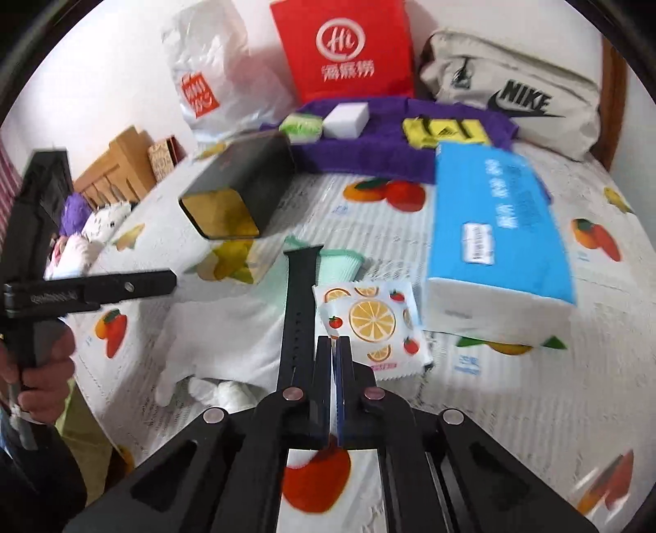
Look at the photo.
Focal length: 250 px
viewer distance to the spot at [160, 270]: 0.146 m
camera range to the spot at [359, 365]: 0.096 m
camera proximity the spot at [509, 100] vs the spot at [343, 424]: The spot at [343, 424]
